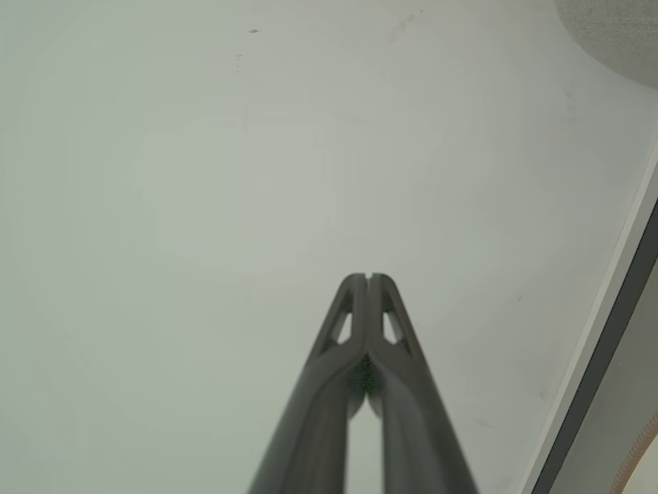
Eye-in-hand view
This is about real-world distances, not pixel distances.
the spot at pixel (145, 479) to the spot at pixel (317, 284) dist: 539 mm
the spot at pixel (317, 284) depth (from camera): 634 mm
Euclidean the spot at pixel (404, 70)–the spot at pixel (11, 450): 923 mm
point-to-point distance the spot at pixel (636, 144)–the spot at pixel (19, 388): 1002 mm
